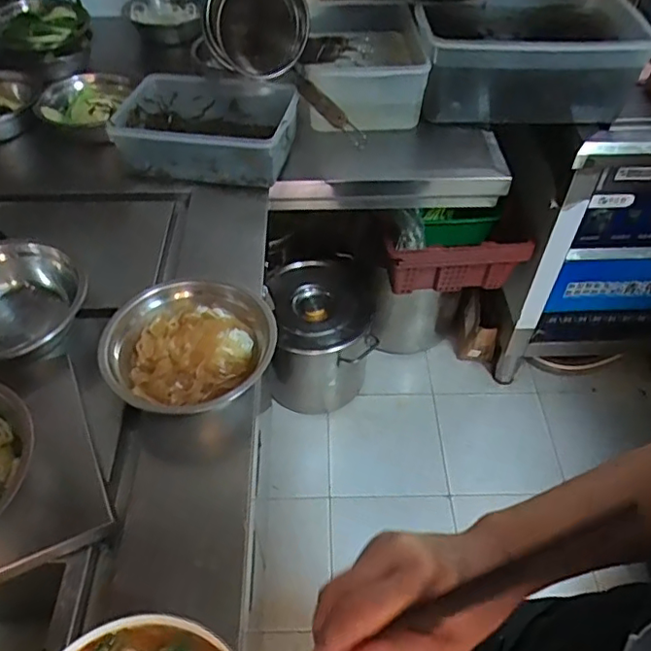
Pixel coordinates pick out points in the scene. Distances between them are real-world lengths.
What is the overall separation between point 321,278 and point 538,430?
0.780 meters

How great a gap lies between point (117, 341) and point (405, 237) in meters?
0.815

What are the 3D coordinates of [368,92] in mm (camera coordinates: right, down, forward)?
(69, -372, 907)

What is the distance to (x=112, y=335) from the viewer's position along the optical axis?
2.034 feet

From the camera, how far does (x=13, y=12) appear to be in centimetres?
107.1

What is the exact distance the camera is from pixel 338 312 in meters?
1.445

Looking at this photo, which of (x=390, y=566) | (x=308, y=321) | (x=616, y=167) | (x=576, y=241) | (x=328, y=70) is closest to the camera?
(x=390, y=566)

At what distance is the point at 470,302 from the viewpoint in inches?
64.05

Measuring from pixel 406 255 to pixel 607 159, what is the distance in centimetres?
41.7

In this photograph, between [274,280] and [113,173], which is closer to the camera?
[113,173]

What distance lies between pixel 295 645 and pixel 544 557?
1077 millimetres

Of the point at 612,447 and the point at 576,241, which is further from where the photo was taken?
the point at 612,447

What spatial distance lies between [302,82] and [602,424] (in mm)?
1333

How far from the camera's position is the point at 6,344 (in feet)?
2.299

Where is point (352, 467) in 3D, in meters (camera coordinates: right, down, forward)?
(0.069, 0.369, 1.474)

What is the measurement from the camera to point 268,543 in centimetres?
128.9

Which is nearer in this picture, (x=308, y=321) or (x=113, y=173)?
(x=113, y=173)

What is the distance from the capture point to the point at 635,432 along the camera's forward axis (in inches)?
68.67

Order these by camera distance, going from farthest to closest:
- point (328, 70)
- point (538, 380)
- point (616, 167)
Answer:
point (538, 380)
point (616, 167)
point (328, 70)

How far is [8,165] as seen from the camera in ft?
3.291

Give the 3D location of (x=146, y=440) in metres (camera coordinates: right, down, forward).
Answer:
(-0.204, 0.131, 0.646)

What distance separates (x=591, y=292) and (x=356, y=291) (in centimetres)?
56.8

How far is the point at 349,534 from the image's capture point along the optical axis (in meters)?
1.365
